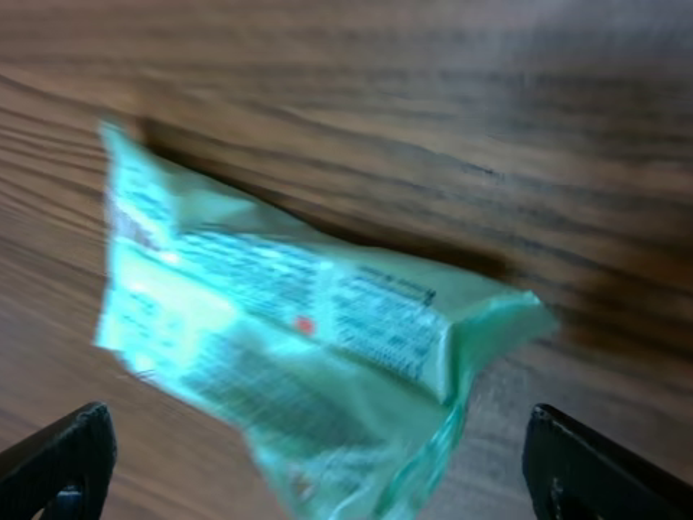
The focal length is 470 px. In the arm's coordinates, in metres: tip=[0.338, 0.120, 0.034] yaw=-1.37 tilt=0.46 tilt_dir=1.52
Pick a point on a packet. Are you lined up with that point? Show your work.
Packet: pixel (325, 338)
Spot straight below the gripper: (353, 378)
Error right in the picture: about -0.009 m
Error up in the picture: about 0.008 m
Picture right, in the arm's axes = (cos(yaw), sin(yaw)) = (cos(-1.37), sin(-1.37)) = (0.199, -0.980)
Picture up, in the arm's axes = (-sin(yaw), cos(yaw)) = (0.980, 0.199)
Move = error right * picture right + error up * picture up = -0.009 * (0.199, -0.980) + 0.008 * (0.980, 0.199) = (0.006, 0.010) m
Target = tip + move = (0.338, 0.120) + (0.006, 0.010) = (0.344, 0.130) m
Distance to move = sqrt(0.006^2 + 0.010^2) = 0.012 m
Lined up (within 0.02 m)? 0.012 < 0.02, so yes
